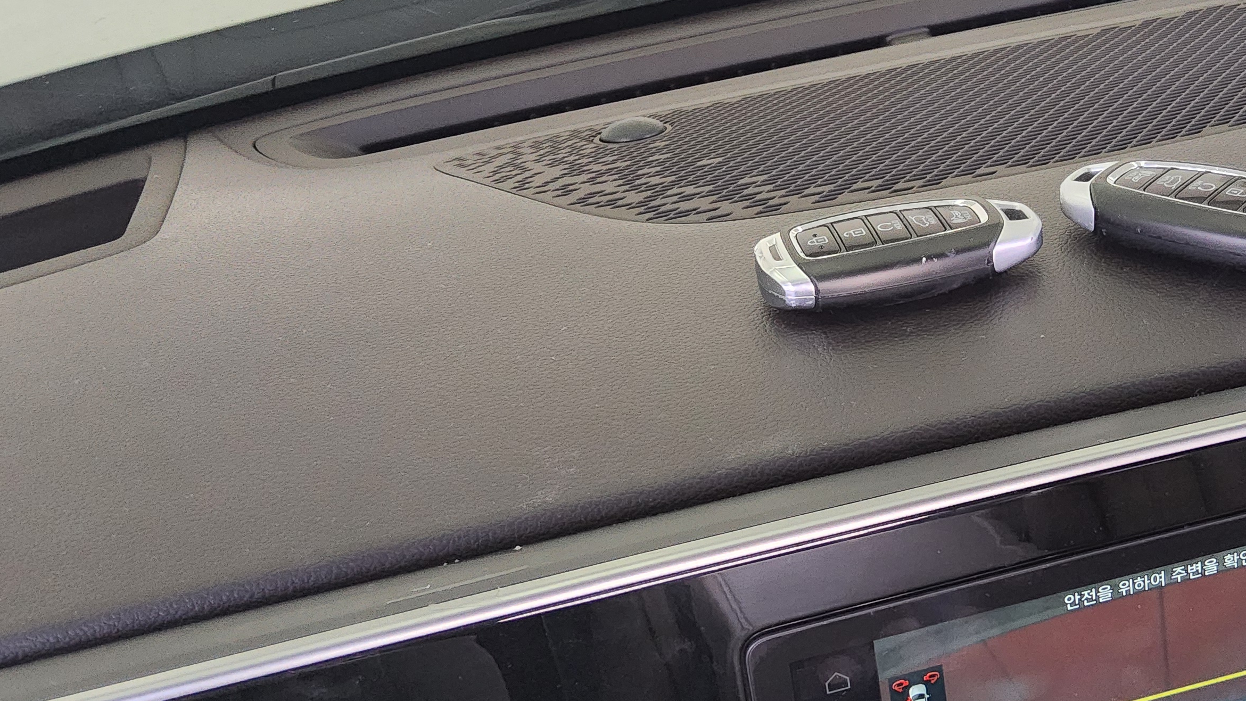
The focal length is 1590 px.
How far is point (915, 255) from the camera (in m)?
0.42
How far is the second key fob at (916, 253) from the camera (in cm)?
43.1
